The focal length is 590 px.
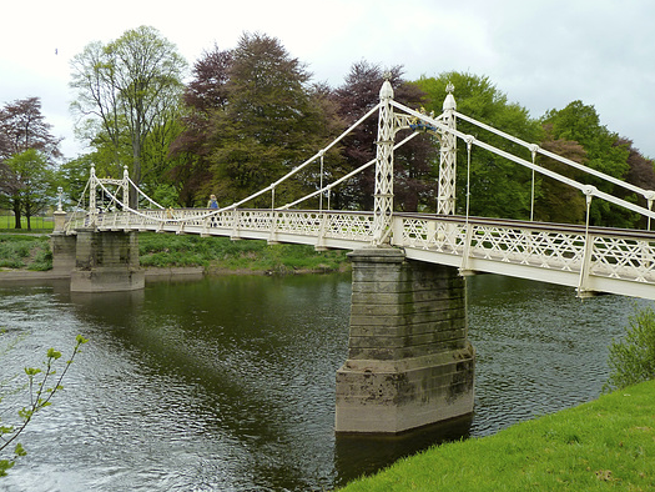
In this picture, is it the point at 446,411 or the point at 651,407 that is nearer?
the point at 651,407

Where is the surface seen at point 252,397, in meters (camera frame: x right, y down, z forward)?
(-1.91, 3.87, 14.85)

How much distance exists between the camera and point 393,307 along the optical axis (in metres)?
12.7

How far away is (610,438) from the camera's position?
841cm

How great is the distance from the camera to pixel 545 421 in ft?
33.4

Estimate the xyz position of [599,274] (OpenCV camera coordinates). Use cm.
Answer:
(447, 46, 974)

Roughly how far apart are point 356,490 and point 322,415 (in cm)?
519

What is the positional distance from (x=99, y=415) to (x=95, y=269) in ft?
70.7

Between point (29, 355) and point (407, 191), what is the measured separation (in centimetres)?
2580

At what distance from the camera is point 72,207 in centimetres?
5176

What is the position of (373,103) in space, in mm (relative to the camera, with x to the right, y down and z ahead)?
(3209, -9957, 41046)

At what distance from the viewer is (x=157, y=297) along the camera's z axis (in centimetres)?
3124

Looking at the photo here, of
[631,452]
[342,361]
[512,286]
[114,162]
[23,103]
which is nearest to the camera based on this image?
[631,452]

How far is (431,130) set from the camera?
14816mm

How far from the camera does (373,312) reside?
504 inches

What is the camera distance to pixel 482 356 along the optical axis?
716 inches

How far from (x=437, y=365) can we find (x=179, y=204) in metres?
35.7

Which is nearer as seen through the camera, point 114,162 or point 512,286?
point 512,286

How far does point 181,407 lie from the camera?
14214mm

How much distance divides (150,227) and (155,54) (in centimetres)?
2050

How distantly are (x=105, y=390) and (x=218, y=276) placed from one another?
25.5m

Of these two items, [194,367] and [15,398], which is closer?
[15,398]

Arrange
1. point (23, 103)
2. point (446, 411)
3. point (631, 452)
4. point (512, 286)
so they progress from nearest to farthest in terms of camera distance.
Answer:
1. point (631, 452)
2. point (446, 411)
3. point (512, 286)
4. point (23, 103)
